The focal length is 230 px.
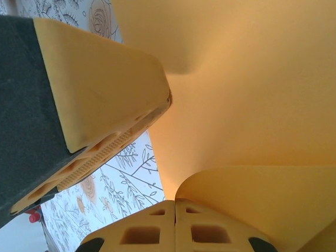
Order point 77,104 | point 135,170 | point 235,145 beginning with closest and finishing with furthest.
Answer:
point 77,104 < point 235,145 < point 135,170

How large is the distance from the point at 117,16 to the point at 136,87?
0.205 feet

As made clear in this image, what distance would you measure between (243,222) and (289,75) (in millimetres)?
46

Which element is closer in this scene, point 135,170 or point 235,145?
point 235,145

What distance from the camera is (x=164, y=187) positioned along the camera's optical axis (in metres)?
0.118

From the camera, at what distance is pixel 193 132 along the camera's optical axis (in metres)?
0.092

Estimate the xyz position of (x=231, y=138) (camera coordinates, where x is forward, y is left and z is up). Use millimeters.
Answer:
(79, -22, -4)

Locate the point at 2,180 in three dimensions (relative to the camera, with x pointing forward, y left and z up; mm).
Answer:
(56, 39, -13)

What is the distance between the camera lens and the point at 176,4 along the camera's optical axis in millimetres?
84

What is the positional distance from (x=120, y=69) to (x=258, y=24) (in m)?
0.041

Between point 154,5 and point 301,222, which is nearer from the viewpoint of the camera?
point 301,222

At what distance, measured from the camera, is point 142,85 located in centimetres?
7.4

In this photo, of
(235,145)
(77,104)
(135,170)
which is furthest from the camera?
(135,170)

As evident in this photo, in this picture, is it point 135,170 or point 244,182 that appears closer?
point 244,182

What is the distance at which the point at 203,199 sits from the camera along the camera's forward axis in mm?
85

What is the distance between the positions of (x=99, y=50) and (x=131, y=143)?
7.4cm

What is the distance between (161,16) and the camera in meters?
0.091

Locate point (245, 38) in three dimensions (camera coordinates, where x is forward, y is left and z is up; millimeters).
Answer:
(67, -22, 26)

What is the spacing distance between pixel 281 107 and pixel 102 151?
0.197ft

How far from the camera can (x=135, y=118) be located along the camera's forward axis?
0.071 meters

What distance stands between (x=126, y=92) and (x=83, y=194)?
0.204 metres

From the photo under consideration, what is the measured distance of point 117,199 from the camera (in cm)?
17.1

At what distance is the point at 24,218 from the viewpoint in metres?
0.589
